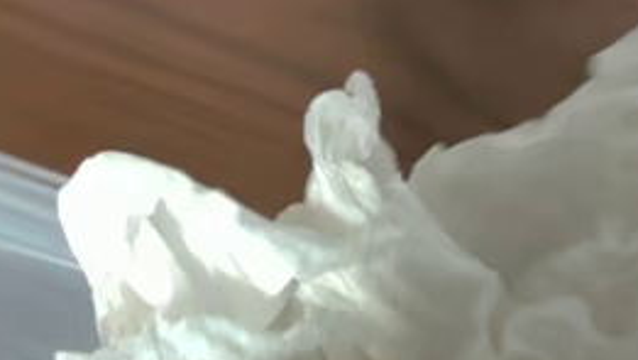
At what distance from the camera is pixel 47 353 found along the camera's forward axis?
291 millimetres

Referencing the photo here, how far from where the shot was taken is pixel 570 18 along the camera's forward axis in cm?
34.7

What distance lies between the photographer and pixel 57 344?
293 mm

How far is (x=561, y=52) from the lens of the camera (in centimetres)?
34.1

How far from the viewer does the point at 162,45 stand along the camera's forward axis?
0.341m

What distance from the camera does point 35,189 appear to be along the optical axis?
1.032 feet

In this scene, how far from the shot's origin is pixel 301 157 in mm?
324

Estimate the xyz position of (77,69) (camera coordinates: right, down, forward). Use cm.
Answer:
(-10.3, -4.6, 33.7)

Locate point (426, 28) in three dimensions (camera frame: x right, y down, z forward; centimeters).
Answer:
(4.3, -6.1, 34.5)

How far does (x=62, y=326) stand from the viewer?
295 millimetres

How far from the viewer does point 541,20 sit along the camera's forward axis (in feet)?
1.136

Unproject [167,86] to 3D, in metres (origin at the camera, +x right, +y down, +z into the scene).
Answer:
(-0.064, -0.038, 0.334)
